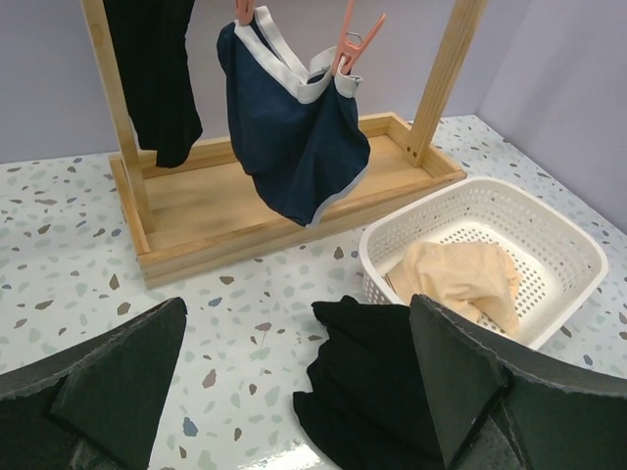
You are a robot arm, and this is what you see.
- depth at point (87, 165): 0.639 metres
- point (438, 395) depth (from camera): 0.116 metres
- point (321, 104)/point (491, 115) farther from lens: point (491, 115)
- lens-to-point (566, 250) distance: 0.590 metres
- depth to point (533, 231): 0.627 metres
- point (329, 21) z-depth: 0.676 metres
